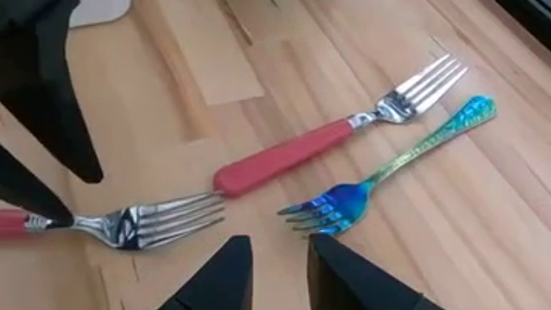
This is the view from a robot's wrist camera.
Is the distance from the camera to the spot at pixel 140,36 greater than the distance to the blue-green fork located at 343,206? Answer yes or no.
Yes.
distance from camera to the spot at pixel 415,2 (mm)?
About 444 millimeters.
How far off is the spot at pixel 188,201 from whoever took this picture (mm)?
About 272 millimeters.
